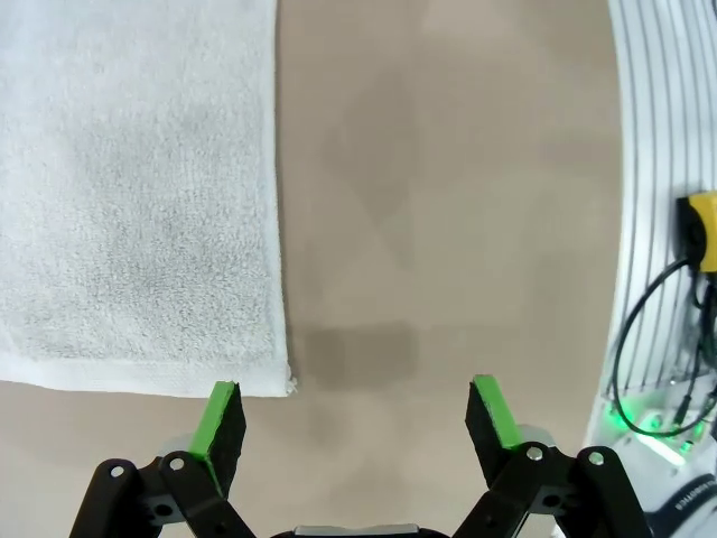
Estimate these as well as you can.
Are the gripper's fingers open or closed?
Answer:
The gripper's fingers are open, with a clear gap between them.
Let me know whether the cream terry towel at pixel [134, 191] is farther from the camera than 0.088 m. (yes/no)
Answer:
Yes
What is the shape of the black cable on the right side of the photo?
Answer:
The black cable curves into a rounded loop.
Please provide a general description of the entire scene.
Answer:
A pale terry towel lies on a beige surface at the upper left, and the two black gripper fingers with green tips appear at the bottom. On the right are a ribbed white surface, a yellow and black object, black cables and a green glow.
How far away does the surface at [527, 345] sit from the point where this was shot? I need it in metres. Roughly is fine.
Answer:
It's 0.19 m away.
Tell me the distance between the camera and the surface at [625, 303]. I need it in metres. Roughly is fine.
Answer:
Close to 0.35 m.
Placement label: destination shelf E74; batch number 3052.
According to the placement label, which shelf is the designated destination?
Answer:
Shelf E74
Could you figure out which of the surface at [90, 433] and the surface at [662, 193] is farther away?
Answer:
The surface at [662, 193] sits farther back.
